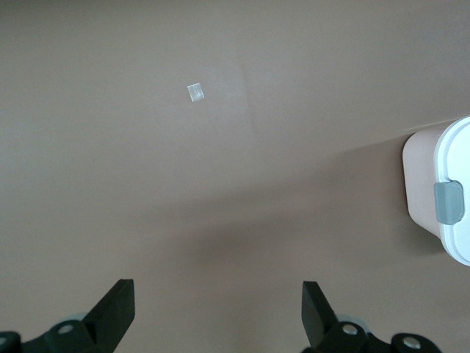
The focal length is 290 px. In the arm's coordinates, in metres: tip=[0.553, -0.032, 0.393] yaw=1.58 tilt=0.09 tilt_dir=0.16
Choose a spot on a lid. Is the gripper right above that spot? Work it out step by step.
Lid: at (452, 148)
Where the gripper would land: (229, 175)
Error right in the picture ≈ 0.327 m
Error up in the picture ≈ 0.055 m
Picture right, in the arm's axes = (cos(yaw), sin(yaw)) = (cos(1.58), sin(1.58)) = (-0.009, 1.000)
Picture up, in the arm's axes = (-sin(yaw), cos(yaw)) = (-1.000, -0.009)
Move = error right × picture right + error up × picture up = 0.327 × (-0.009, 1.000) + 0.055 × (-1.000, -0.009) = (-0.058, 0.327) m
Goal = tip + move = (0.553, -0.032) + (-0.058, 0.327) = (0.495, 0.295) m
Length of the move = √((-0.058)² + 0.327²) = 0.332 m
Lined up (within 0.02 m)? 0.332 ≥ 0.02, so no
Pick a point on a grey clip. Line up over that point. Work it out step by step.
Grey clip: at (448, 193)
Where the gripper would land: (229, 175)
Error right in the picture ≈ 0.324 m
Error up in the picture ≈ -0.009 m
Picture right, in the arm's axes = (cos(yaw), sin(yaw)) = (cos(1.58), sin(1.58)) = (-0.009, 1.000)
Picture up, in the arm's axes = (-sin(yaw), cos(yaw)) = (-1.000, -0.009)
Move = error right × picture right + error up × picture up = 0.324 × (-0.009, 1.000) + (-0.009) × (-1.000, -0.009) = (0.006, 0.324) m
Goal = tip + move = (0.553, -0.032) + (0.006, 0.324) = (0.559, 0.292) m
Length of the move = √(0.006² + 0.324²) = 0.324 m
Lined up before moving (within 0.02 m)? 0.324 ≥ 0.02, so no
